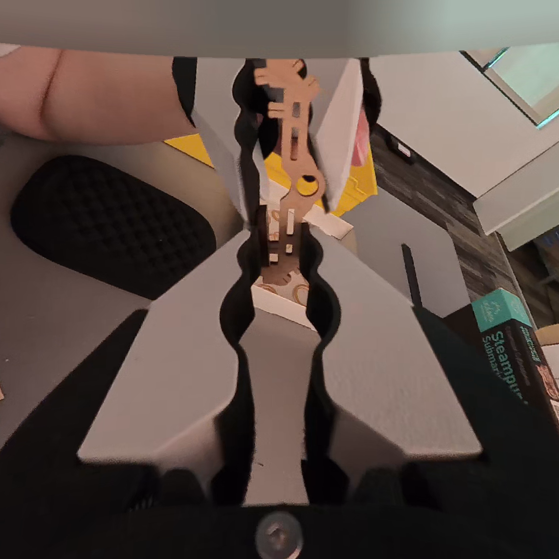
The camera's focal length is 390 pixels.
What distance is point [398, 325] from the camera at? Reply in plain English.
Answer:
It's 3.5 inches away.
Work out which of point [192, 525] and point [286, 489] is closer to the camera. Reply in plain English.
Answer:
Point [192, 525], by the look of it.
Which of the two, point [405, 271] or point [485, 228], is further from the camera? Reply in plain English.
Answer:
Point [485, 228] sits farther back.
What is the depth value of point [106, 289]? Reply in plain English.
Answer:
About 14.2 inches from the camera.
